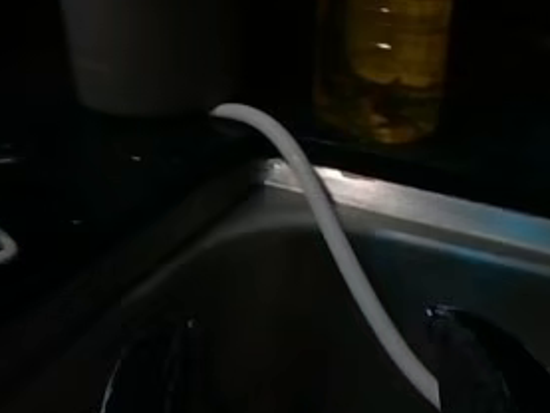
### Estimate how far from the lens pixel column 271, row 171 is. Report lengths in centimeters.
48.0 cm

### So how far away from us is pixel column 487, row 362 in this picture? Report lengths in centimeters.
9.2 cm

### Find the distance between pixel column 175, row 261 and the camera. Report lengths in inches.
16.4 in

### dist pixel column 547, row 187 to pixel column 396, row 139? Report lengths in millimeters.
89 mm

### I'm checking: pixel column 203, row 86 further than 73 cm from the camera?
no

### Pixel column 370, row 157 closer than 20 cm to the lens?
no

